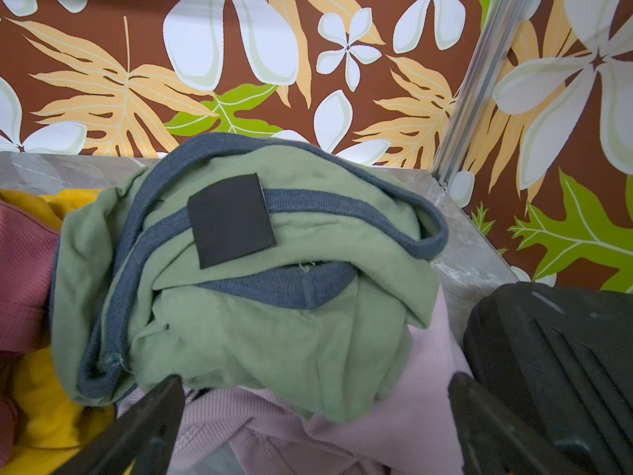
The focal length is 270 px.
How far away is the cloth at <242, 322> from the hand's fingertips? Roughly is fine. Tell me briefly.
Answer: The fingertips are 4 cm from the cloth at <242, 322>.
